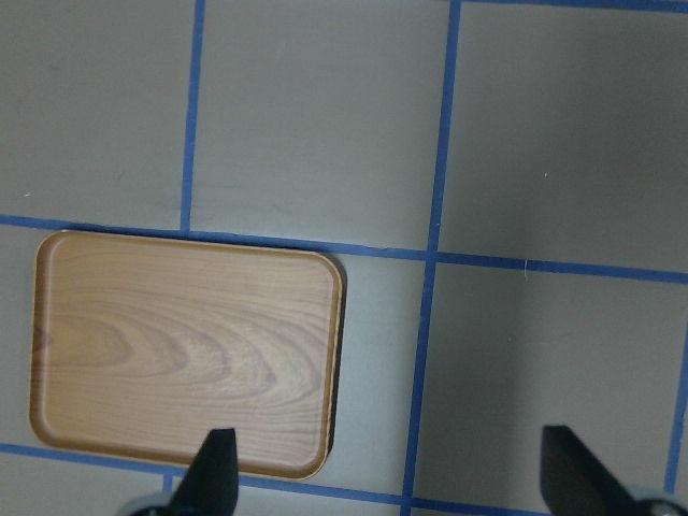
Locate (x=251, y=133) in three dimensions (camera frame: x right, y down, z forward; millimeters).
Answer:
(-95, -120, 483)

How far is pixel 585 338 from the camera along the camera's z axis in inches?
18.29

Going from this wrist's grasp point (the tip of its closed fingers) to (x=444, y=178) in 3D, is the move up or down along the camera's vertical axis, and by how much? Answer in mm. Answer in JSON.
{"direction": "up", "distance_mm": 132}

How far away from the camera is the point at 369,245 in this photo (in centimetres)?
47.8

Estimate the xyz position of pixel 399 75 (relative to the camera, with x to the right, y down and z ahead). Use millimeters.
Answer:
(48, -171, 467)

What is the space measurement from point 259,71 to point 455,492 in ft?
1.48

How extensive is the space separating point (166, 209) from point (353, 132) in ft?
0.66

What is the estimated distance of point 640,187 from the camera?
0.45 metres

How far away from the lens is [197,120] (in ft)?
1.60

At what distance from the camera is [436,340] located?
1.565 feet

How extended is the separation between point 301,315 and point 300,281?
3.4 centimetres

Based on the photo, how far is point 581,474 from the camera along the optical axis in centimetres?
12.1

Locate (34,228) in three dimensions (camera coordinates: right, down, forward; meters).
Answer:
(-0.321, -0.029, 0.507)

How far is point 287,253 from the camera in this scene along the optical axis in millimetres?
483

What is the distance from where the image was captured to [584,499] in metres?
0.12

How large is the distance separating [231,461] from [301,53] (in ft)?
1.37

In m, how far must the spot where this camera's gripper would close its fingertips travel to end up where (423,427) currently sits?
0.34

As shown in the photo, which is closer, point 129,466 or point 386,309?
point 386,309

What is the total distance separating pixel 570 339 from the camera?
0.47 m

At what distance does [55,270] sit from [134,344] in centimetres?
11.1

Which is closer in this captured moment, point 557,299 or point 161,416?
point 557,299

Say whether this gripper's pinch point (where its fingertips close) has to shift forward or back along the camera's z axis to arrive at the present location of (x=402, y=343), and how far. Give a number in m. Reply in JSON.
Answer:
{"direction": "forward", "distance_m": 0.319}

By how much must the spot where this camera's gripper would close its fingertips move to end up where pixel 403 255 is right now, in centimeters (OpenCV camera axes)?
(4.1, -6.0, 31.5)

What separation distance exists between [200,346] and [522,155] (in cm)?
36.1
